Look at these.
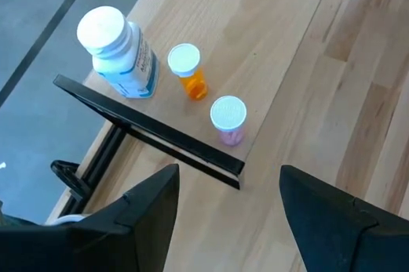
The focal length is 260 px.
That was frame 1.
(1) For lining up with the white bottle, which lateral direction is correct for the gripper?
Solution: left
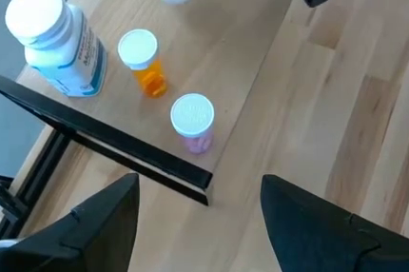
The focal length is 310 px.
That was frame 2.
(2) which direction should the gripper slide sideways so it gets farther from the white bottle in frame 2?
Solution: right
